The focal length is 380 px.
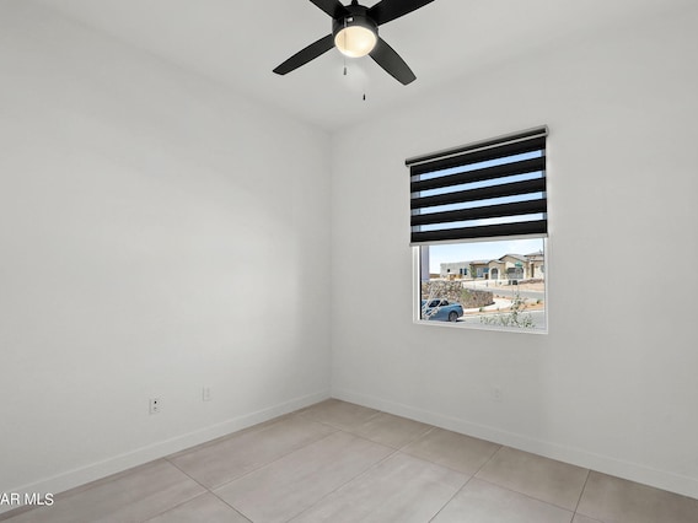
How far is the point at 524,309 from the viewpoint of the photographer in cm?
293

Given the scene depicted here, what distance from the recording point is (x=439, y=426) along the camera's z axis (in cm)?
323

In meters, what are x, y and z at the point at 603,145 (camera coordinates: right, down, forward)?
(1.70, -0.78, 2.49)

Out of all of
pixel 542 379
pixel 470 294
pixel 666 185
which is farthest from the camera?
pixel 470 294

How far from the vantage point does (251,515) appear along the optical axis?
2.08 m

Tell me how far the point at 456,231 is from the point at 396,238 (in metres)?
0.62

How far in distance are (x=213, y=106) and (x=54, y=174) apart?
1296 millimetres

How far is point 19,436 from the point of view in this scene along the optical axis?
2213mm

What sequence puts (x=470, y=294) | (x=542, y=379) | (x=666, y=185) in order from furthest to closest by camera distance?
1. (x=470, y=294)
2. (x=542, y=379)
3. (x=666, y=185)

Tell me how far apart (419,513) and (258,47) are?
10.3 ft

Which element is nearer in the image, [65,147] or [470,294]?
[65,147]

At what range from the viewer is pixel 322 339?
407cm

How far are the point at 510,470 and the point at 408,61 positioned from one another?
3.00 metres

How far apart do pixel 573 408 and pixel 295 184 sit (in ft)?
9.92

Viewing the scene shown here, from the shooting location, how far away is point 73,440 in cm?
240

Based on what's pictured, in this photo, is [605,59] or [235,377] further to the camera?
[235,377]

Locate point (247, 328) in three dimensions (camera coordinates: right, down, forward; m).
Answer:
(-0.89, 0.59, 3.38)

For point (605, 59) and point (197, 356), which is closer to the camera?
point (605, 59)

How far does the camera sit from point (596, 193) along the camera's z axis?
2507 mm

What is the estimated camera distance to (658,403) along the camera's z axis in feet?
7.38

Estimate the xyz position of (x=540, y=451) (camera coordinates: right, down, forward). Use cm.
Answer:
(137, 136, 268)

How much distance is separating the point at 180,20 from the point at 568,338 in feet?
11.0

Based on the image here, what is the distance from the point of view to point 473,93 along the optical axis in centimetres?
310
